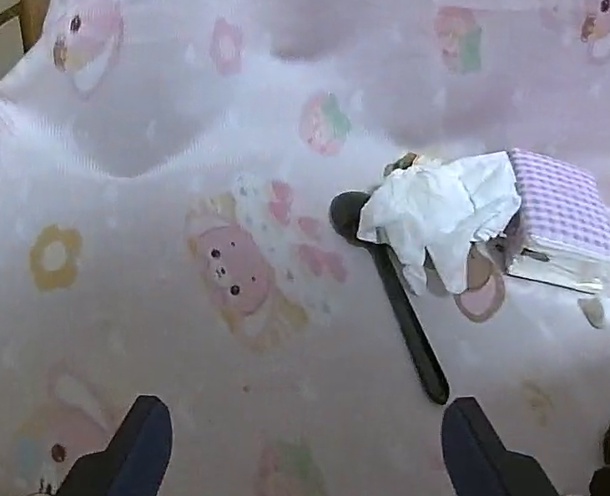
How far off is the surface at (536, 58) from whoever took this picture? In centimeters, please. I'd estimate 22cm.
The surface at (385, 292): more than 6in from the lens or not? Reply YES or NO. YES
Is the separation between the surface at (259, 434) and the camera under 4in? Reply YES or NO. NO
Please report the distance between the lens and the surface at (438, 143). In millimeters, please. The camera is 260mm from the surface at (438, 143).
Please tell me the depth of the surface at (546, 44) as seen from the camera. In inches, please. Depth: 9in.
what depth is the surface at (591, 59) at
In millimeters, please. Somewhere near 217mm.
